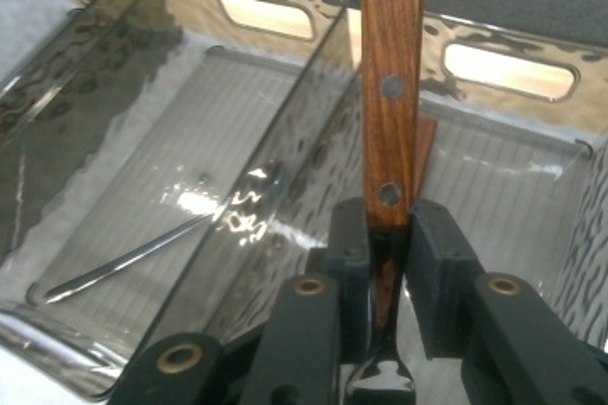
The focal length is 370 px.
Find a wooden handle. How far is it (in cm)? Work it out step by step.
Position in the image: (387, 122)
Edge pixels: (363, 115), (416, 115)
Size in pixels = 416 - 363 = 53 px
Real size ≈ 1.2 cm
Distance from the camera = focal length * real size / size in pixels = 370 * 1.2 / 53 = 8.4 cm
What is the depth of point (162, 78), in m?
0.315
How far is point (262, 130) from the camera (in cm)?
29.5
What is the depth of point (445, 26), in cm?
23.0
